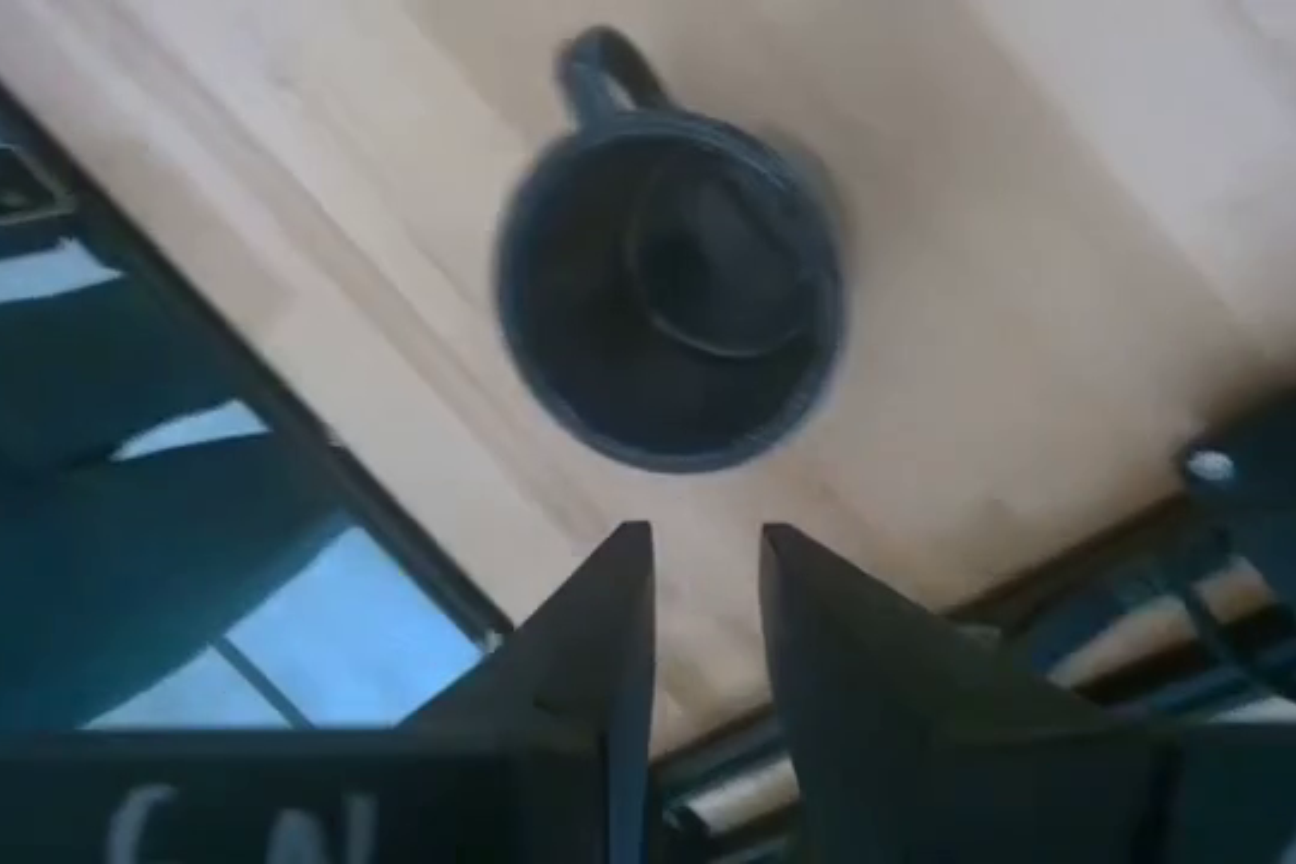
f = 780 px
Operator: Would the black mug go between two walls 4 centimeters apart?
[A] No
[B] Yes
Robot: A
